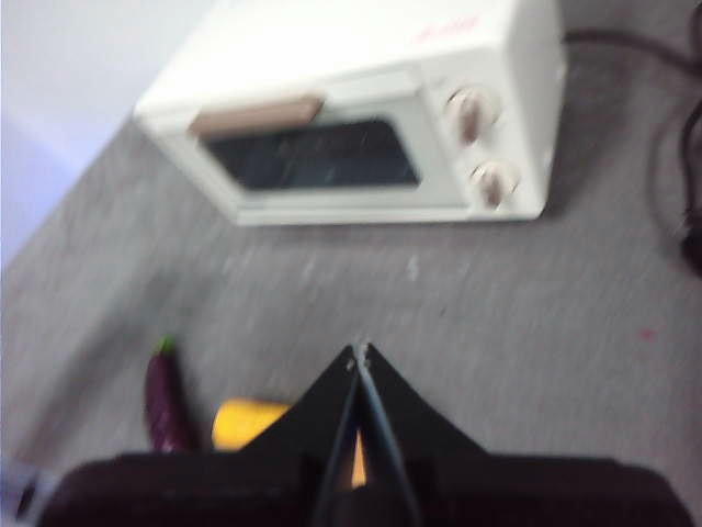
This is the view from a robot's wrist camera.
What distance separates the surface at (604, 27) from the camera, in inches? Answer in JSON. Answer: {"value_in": 23.4}
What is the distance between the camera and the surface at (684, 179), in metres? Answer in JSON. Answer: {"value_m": 0.437}
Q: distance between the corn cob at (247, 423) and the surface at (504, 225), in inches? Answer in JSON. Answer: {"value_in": 11.8}
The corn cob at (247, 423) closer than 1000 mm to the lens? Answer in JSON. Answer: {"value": true}
